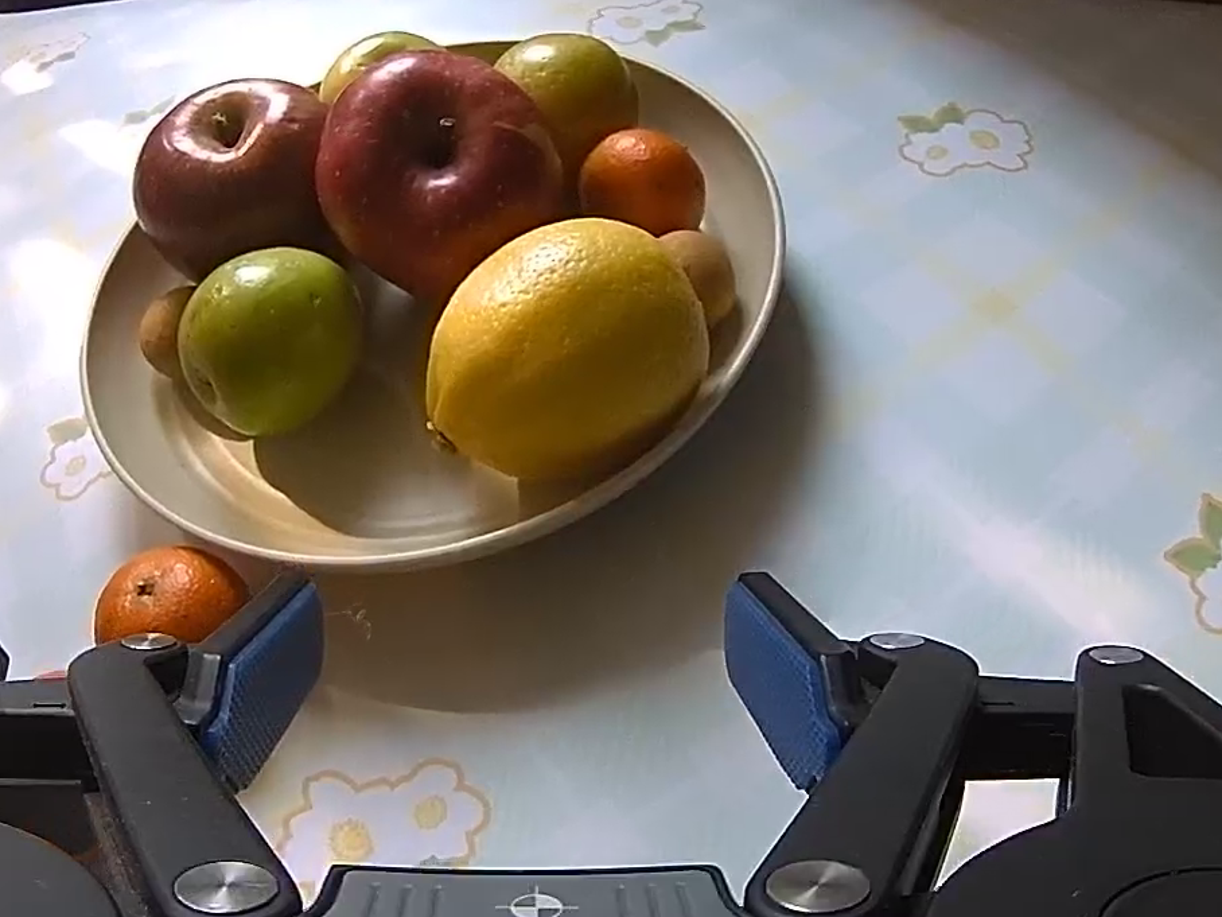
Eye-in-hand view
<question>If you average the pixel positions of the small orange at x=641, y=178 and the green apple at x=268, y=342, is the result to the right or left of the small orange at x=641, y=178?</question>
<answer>left</answer>
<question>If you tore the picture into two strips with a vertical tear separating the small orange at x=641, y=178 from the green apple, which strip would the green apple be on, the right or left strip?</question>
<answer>left</answer>
